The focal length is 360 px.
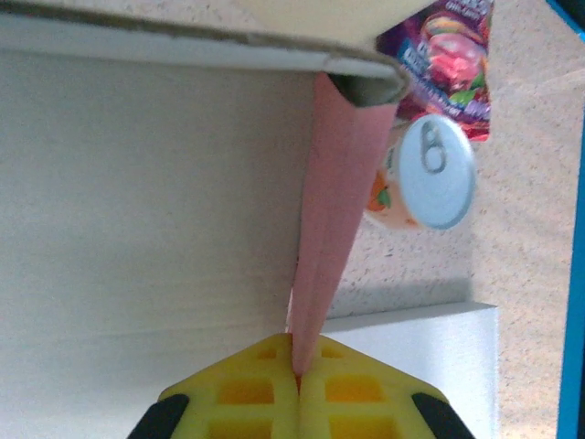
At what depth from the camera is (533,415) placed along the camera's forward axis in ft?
1.308

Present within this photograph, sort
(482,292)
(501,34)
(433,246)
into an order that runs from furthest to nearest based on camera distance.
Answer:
(501,34) → (482,292) → (433,246)

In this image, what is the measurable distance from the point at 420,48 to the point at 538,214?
263mm

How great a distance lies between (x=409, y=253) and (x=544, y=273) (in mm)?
231

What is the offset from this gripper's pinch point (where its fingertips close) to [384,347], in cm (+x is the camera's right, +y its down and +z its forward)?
(6.0, 5.0, 15.0)

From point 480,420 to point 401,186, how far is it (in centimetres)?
22.5

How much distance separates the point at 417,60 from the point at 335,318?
0.208 metres

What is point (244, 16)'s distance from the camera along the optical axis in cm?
23.1

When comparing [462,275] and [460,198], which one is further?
[462,275]

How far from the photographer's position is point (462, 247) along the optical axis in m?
0.340

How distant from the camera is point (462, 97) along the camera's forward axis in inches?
11.86

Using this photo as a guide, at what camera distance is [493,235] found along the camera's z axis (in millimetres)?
366

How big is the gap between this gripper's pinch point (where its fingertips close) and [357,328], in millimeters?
150

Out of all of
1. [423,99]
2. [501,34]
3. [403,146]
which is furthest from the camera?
[501,34]

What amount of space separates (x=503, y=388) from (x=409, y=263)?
0.195 metres

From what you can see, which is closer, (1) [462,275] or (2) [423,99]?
(2) [423,99]

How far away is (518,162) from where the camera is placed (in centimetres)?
39.5

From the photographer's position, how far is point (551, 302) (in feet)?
1.393

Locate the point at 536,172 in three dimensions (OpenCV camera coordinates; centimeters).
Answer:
(28.2, -5.9, 41.3)

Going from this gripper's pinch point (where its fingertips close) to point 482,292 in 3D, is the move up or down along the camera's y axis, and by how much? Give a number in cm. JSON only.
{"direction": "down", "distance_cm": 3.4}

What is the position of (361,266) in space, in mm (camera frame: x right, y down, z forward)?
(52, 33, 276)

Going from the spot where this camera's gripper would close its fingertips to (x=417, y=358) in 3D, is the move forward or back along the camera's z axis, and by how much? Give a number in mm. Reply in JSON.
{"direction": "forward", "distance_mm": 167}

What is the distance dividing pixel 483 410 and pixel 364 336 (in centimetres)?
15.8

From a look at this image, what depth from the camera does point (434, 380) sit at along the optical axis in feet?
0.881

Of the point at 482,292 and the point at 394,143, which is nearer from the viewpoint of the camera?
the point at 394,143

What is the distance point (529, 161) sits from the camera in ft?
1.333

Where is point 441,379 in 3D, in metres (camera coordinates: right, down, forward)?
(0.113, 0.120, 0.273)
